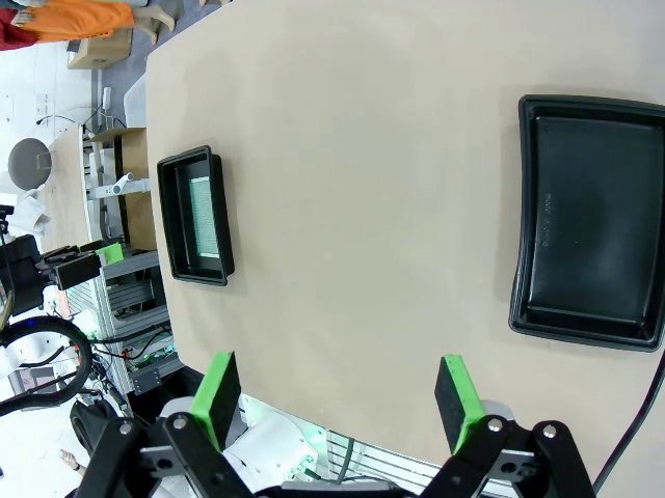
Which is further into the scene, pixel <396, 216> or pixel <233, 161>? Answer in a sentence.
I think pixel <233, 161>.
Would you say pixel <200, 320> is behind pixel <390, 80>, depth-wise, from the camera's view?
Yes
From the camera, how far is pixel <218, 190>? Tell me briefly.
Somewhere near 18.6 inches.
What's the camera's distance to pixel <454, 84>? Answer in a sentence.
Its depth is about 11.5 inches.
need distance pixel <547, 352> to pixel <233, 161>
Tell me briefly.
approx 16.9 inches
